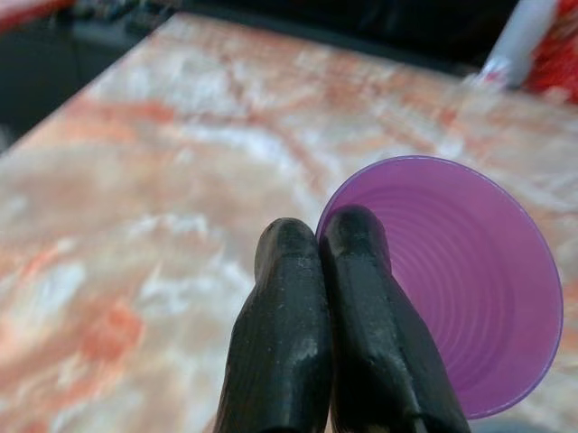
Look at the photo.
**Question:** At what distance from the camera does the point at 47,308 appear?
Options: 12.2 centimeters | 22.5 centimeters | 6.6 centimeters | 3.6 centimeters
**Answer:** 22.5 centimeters

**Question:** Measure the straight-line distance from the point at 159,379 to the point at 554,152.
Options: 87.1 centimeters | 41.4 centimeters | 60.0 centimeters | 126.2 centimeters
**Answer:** 60.0 centimeters

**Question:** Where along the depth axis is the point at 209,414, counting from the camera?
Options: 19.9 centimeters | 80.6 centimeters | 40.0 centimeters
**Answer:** 19.9 centimeters

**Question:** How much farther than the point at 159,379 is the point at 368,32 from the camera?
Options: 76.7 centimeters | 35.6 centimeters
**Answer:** 76.7 centimeters

